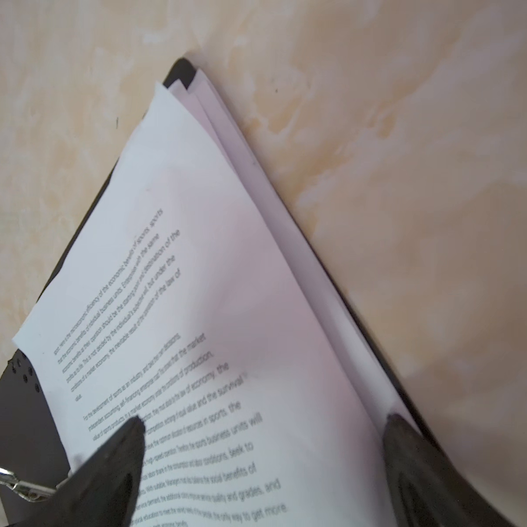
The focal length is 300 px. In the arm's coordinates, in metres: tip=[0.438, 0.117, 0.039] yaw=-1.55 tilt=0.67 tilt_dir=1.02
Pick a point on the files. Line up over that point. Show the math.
Files: pixel (231, 297)
Where the gripper would land: (281, 409)
Gap right in the image ~ -0.023 m
Gap up in the image ~ 0.035 m
Image right, in the arm's axes = (cos(yaw), sin(yaw)) = (cos(-1.55), sin(-1.55)) = (0.021, -1.000)
Image up, in the arm's axes = (-sin(yaw), cos(yaw)) = (1.000, 0.021)
Move = gap right * image right + gap up * image up = -0.023 * (0.021, -1.000) + 0.035 * (1.000, 0.021) = (0.035, 0.024) m
New position = tip + move = (0.438, 0.117) + (0.035, 0.024) = (0.473, 0.141) m
Length of the move = sqrt(0.035**2 + 0.024**2) = 0.042 m
Lined up already (within 0.02 m)? 0.042 >= 0.02, so no
